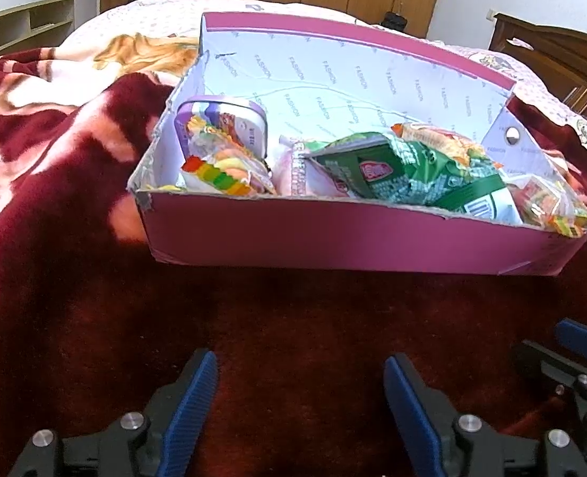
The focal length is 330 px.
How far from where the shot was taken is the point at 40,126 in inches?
9.04

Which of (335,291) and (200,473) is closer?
(200,473)

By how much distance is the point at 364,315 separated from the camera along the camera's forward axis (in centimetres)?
13.2

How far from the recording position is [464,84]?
0.241 metres

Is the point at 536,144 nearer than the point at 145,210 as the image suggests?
No

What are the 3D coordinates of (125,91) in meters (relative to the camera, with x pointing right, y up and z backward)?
(-0.127, 0.116, -0.207)

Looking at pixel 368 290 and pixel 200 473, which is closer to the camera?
pixel 200 473

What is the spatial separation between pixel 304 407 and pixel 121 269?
96 millimetres

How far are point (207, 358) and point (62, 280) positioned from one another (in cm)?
7.5

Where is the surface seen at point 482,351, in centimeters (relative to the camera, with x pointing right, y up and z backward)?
(8.8, -5.0, -12.6)

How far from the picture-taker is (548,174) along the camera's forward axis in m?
0.210

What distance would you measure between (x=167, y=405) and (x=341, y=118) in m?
0.261

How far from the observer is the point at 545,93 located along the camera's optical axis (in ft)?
3.386

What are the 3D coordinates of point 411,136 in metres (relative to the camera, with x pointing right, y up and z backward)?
(0.092, 0.082, -0.238)

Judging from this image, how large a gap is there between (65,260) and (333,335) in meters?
0.119

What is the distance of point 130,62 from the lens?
44.4cm

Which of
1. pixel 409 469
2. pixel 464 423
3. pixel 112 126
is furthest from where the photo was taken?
pixel 112 126

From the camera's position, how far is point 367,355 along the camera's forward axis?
0.118 metres

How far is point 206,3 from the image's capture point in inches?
30.02

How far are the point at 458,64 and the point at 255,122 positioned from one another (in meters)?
0.203

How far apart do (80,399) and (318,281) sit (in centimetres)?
10.9

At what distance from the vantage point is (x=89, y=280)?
118mm

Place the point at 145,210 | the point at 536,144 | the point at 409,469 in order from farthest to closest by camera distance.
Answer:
the point at 536,144 > the point at 145,210 > the point at 409,469
